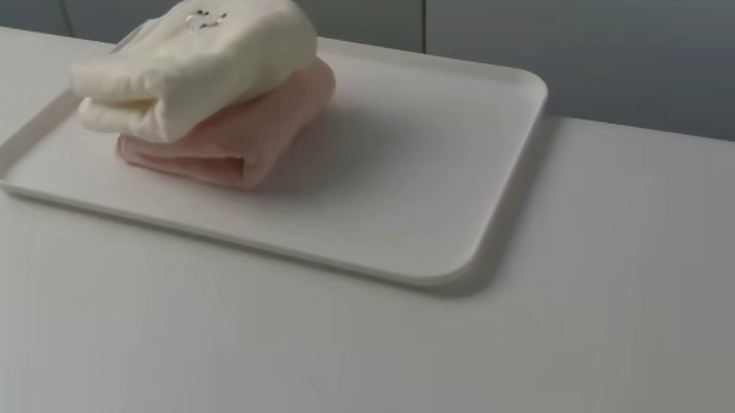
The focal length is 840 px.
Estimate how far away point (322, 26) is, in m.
0.768
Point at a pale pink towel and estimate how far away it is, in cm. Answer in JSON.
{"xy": [232, 150], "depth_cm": 52.2}
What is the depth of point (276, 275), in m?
0.527
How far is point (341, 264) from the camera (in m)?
0.536
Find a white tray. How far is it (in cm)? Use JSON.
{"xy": [388, 194], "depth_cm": 57.3}
